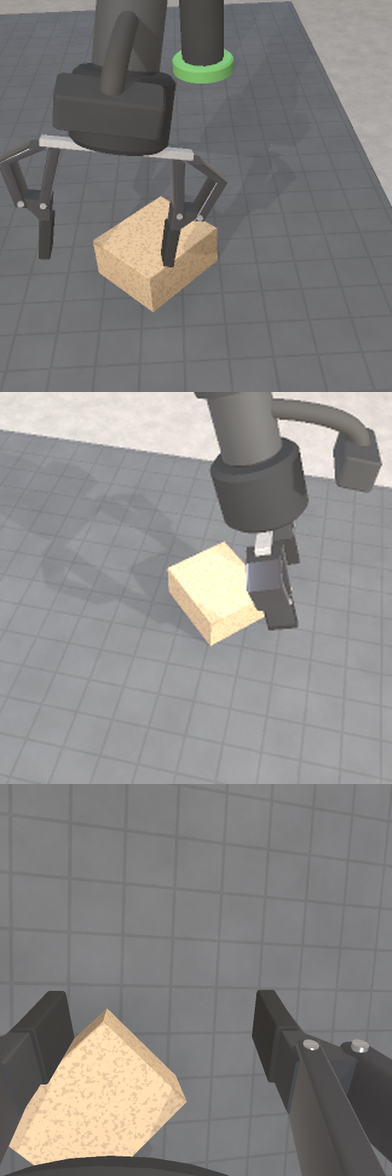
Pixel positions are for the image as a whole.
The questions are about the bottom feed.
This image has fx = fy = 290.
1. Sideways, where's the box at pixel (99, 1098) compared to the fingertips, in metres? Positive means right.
-0.040
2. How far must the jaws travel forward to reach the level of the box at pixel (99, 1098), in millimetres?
12
